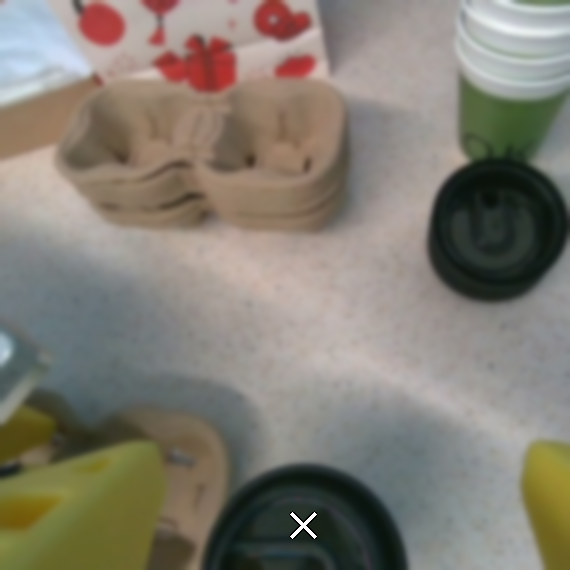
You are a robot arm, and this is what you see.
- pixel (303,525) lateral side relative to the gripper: left
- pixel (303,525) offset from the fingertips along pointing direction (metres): 0.06
